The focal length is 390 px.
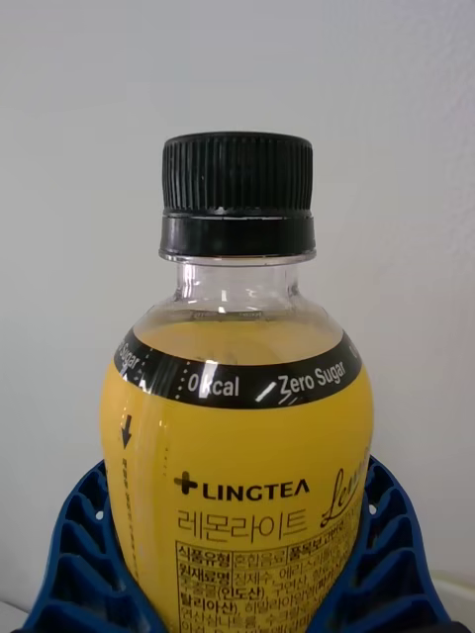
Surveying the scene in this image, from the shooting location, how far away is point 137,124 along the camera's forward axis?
29.7 centimetres

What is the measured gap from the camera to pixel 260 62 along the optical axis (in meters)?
0.26

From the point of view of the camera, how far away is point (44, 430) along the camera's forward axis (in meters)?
0.41

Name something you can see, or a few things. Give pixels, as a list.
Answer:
- held bottle [237, 415]

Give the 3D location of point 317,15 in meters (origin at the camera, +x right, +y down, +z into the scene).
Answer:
(0.050, -0.187, 0.238)

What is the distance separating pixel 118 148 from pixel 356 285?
0.21 m

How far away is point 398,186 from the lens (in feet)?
0.80

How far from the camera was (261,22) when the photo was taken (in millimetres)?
250

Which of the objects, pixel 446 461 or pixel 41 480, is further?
pixel 41 480

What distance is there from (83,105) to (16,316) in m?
0.21

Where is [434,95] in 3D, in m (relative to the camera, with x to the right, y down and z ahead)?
(0.116, -0.130, 0.225)

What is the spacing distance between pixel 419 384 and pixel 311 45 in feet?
0.76

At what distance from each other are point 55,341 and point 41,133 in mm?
189

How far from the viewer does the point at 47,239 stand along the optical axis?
355 mm

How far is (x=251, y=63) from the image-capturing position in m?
0.26

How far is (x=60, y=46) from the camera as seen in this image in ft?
1.00

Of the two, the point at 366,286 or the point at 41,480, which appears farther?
the point at 41,480

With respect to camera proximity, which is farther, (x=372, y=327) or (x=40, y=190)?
(x=40, y=190)
